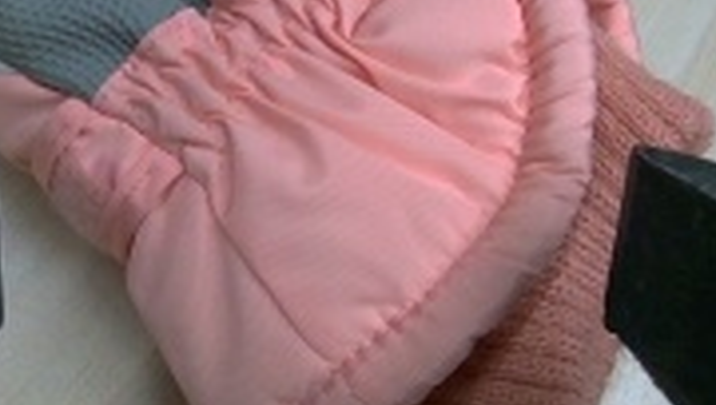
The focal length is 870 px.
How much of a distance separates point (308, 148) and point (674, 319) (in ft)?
0.17

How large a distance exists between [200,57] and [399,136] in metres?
0.03

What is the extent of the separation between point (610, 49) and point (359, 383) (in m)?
0.06

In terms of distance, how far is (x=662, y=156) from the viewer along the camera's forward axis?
0.10 meters

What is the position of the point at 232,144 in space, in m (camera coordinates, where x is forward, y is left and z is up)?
(0.121, 0.018, 0.008)

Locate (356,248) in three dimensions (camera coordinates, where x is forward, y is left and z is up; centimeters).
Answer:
(11.6, 0.1, -0.6)

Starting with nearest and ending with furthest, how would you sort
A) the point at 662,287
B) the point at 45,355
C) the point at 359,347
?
1. the point at 662,287
2. the point at 359,347
3. the point at 45,355

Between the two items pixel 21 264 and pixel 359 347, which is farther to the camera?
pixel 21 264

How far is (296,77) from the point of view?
0.406 feet

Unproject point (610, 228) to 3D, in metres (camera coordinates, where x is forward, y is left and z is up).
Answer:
(0.124, -0.033, -0.003)

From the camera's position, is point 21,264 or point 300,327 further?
point 21,264

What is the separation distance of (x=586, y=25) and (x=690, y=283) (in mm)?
50

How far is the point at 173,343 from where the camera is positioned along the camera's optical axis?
124 mm

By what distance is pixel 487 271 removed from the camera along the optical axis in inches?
4.59

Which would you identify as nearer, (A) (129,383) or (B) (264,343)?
(B) (264,343)

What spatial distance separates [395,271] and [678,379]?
0.120ft

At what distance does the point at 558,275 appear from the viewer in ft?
0.41

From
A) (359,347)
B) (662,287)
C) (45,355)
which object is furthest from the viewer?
(45,355)

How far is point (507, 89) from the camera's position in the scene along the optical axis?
12.3 cm

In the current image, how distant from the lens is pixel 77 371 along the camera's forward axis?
0.463 ft

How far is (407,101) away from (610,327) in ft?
0.13

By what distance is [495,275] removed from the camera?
11.7cm

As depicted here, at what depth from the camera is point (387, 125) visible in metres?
0.12
